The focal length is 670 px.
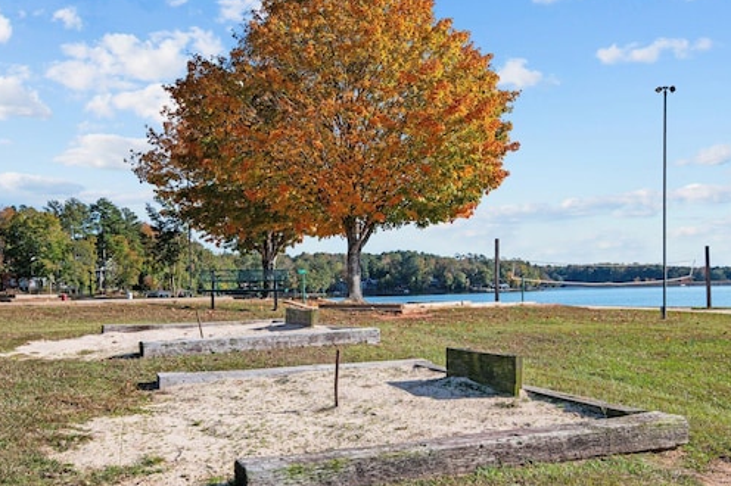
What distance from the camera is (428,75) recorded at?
68.5ft

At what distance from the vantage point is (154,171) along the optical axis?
27.5 meters

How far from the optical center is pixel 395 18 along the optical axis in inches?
842

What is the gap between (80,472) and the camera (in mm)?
5254

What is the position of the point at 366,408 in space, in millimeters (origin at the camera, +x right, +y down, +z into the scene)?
(5, 1828, 7336)

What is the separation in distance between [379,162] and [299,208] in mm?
3181

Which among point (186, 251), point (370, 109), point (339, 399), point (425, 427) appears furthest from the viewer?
point (186, 251)

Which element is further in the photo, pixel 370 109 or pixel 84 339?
pixel 370 109

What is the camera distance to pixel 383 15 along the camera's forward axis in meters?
21.6

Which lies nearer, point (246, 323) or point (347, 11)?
point (246, 323)

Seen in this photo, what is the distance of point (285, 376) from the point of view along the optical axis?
9.37 metres

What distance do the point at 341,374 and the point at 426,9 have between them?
54.5 feet

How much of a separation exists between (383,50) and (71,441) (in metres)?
17.0

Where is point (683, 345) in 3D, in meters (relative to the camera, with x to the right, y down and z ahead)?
(6.24, 2.02, 13.38)

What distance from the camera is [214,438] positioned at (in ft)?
20.6

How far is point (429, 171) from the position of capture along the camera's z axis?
20665 mm

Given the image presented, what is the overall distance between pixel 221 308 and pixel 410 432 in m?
18.6

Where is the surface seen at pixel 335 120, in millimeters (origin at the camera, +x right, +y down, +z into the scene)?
(-1028, -4155, 22432)

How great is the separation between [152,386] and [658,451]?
6.17 meters

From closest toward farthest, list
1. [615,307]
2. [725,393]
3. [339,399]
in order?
[339,399] → [725,393] → [615,307]

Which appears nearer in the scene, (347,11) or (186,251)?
(347,11)

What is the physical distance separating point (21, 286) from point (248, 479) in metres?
81.3

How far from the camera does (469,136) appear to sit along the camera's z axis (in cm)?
2117
